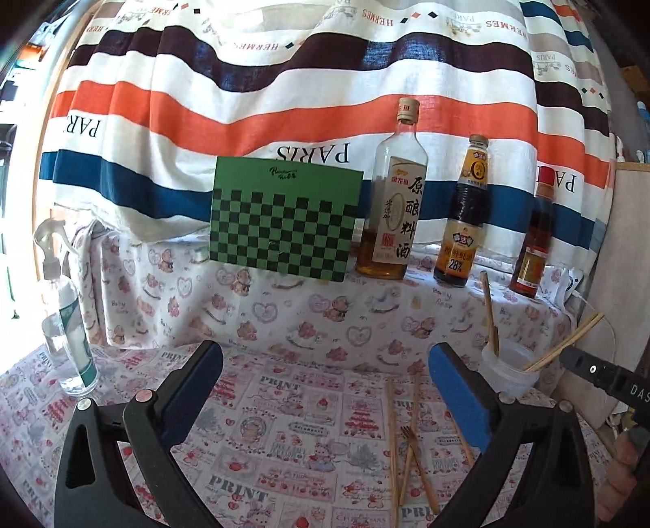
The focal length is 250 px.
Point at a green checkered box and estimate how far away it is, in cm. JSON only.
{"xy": [283, 219], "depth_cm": 27.5}
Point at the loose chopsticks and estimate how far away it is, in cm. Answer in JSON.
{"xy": [391, 439], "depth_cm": 23.0}
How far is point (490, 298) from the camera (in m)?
0.227
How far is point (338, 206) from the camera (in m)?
0.267
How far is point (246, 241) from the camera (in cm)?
28.6
